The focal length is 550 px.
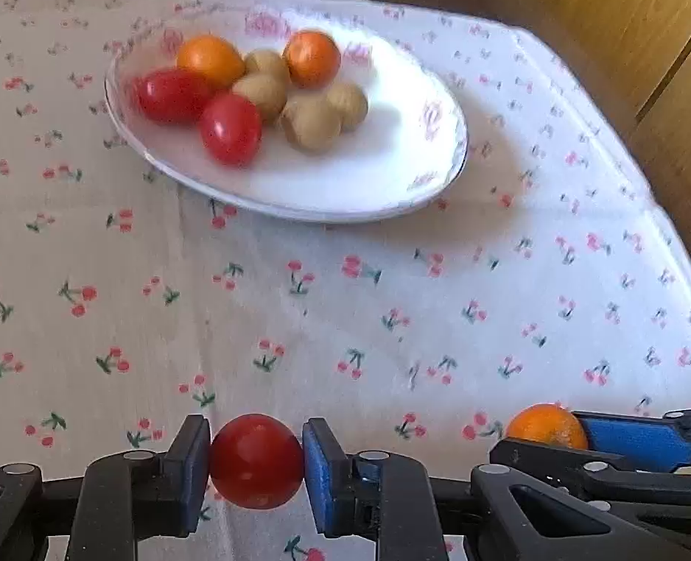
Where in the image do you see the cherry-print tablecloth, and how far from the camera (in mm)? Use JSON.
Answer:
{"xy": [41, 278], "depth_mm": 198}

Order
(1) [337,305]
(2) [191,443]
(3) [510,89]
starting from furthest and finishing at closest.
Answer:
(3) [510,89], (1) [337,305], (2) [191,443]

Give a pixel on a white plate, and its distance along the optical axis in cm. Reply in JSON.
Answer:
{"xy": [380, 175], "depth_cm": 27.9}

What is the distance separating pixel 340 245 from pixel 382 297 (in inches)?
1.25

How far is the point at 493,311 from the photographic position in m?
0.259

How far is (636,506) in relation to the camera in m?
0.113

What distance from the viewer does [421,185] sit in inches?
10.13

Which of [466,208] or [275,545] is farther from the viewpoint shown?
[466,208]

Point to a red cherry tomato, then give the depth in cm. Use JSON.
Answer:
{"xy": [256, 460], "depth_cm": 13.1}

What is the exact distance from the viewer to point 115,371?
0.188m

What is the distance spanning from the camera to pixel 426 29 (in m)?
0.409

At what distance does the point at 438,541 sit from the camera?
0.239 feet

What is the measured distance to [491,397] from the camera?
0.758ft

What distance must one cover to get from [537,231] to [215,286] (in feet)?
0.605

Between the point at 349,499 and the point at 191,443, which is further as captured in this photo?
the point at 191,443

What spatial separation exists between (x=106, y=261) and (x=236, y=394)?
7.8cm

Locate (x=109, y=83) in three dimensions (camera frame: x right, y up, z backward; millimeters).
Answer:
(-108, 94, -230)

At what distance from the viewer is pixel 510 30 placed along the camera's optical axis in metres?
0.456

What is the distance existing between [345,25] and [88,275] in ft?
0.729

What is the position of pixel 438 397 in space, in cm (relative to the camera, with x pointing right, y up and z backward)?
(3.9, -4.8, -22.3)
